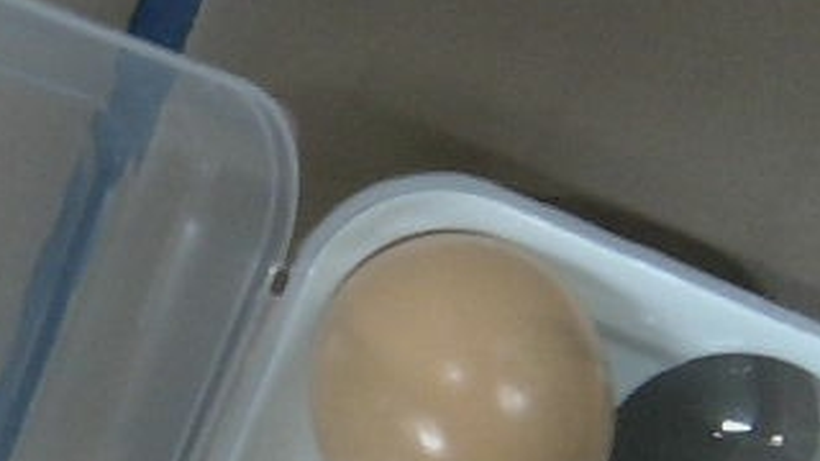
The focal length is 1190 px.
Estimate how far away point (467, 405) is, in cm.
15.1
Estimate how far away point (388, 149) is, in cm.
20.7
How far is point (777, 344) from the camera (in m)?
0.178
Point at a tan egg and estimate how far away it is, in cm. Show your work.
Pixel: (465, 423)
Endpoints: (317, 423), (603, 365)
Apparent size = sqrt((603 - 317)^2 + (423 - 365)^2) = 292 px
Physical size: about 3.9 cm
Depth = focal length * physical size / apparent size = 1190 * 3.9 / 292 = 15.9 cm
